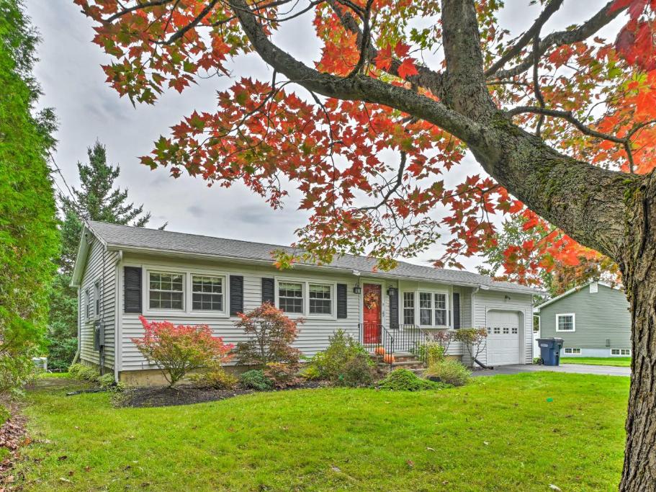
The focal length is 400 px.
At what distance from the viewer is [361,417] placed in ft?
19.7

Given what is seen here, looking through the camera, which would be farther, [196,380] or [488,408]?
[196,380]

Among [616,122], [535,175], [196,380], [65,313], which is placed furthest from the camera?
[65,313]

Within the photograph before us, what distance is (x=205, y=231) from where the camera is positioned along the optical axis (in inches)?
1197

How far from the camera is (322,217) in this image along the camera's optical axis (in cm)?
552

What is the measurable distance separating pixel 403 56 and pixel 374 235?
291 centimetres

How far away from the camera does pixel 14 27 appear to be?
17.9 ft

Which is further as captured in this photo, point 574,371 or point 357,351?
point 574,371

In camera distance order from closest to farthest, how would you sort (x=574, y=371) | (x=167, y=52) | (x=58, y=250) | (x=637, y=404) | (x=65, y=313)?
(x=637, y=404)
(x=167, y=52)
(x=58, y=250)
(x=574, y=371)
(x=65, y=313)

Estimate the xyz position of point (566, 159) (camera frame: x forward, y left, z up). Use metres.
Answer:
(2.18, -1.31, 0.48)

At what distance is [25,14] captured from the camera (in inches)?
366

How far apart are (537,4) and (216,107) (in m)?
3.65

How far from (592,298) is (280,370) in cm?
2208

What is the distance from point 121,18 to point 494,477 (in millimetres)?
5299

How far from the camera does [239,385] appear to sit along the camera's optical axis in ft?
30.4

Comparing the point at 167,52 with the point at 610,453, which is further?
the point at 610,453

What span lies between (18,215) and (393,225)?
15.9 feet

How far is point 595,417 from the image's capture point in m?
6.26

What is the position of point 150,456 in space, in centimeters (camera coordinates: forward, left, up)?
(442, 194, -231)

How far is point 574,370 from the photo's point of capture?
47.1ft

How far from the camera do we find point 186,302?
33.7 feet

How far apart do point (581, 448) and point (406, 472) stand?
2.38m

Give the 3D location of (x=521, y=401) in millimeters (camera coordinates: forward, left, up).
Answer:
(7386, -3606, -2895)
